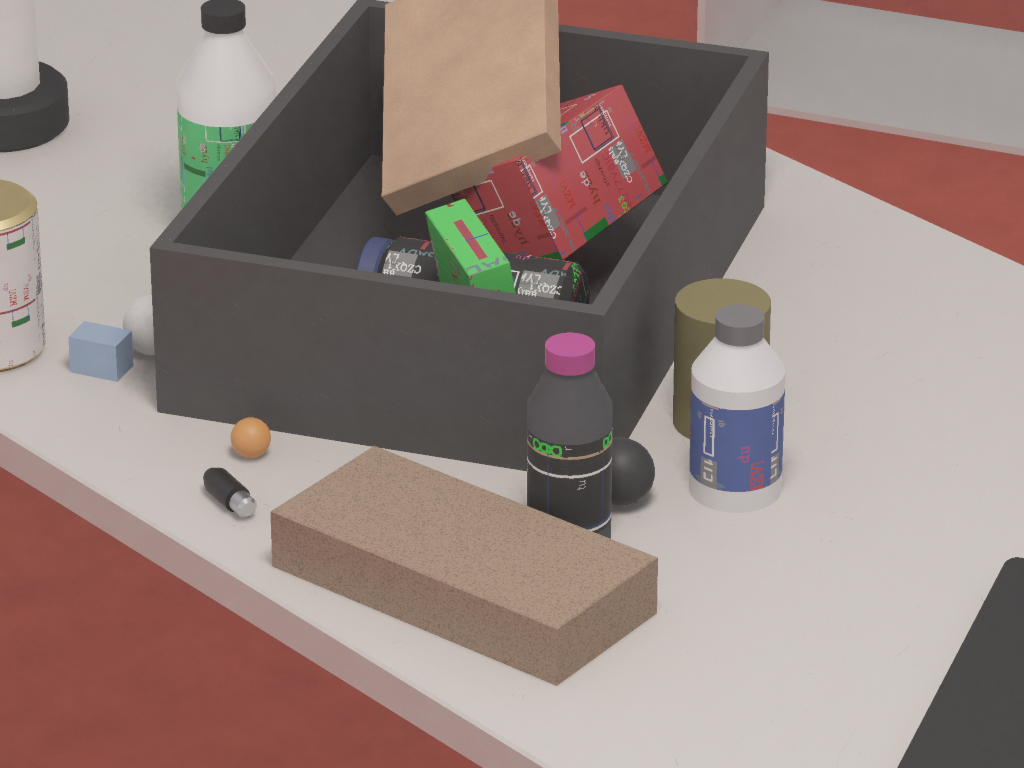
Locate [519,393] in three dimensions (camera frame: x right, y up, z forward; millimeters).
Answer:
(5, -6, 2744)

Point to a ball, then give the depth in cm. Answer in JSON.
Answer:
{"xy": [630, 472], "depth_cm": 270.6}

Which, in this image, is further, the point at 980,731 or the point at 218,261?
the point at 218,261

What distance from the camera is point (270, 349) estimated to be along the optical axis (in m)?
2.785

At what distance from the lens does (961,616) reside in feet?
8.597

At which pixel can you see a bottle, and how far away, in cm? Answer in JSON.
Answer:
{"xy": [570, 437], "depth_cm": 263.5}

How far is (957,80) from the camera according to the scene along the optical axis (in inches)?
184.81

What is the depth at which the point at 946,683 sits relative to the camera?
2535 millimetres

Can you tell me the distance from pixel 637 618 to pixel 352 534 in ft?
0.584

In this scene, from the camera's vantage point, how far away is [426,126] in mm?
2924

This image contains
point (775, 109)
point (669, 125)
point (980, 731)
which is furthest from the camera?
point (775, 109)

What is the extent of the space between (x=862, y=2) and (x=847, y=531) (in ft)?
7.388

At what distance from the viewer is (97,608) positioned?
379.3 cm

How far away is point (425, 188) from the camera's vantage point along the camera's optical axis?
9.507 ft

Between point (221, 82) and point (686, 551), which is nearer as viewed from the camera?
point (686, 551)

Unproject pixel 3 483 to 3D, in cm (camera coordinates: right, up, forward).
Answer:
(-46.1, -9.0, 397.7)

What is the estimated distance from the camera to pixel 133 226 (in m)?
3.064

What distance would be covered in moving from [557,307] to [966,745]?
409mm

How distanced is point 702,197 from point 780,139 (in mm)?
1699
